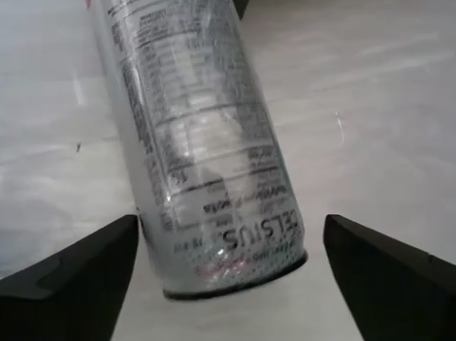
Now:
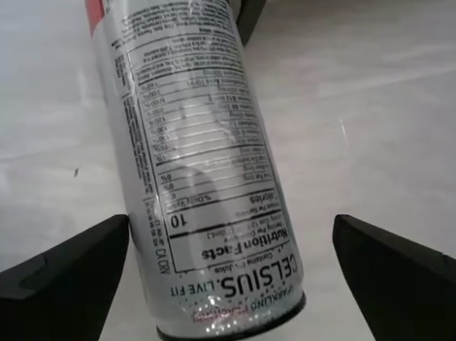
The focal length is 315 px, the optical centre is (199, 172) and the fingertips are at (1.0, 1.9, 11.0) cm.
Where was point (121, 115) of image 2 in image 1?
[120, 83]
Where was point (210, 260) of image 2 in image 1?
[211, 214]
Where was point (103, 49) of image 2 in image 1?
[100, 20]
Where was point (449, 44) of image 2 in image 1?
[440, 33]
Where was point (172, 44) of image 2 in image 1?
[167, 6]
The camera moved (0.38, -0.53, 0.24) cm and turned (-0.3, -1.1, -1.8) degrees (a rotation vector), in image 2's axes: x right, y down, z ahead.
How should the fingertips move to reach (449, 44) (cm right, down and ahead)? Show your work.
In image 1: (440, 33)
Lens distortion: small
Without the rotation = (440, 33) rotated by (0.3, 1.1, 1.8) degrees = (455, 37)
Shift in y = 37 - 44 = -7 px, too small to triangulate
Estimated depth ~ 18.0 cm
Right of the camera ~ 14.5 cm
Down from the camera ~ -7.5 cm
From the fingertips = (right, down, depth) - fingertips = (14.5, -7.5, 18.0) - (1.0, 1.9, 11.0) = (13.5, -9.4, 7.0) cm
Between the fingers? no
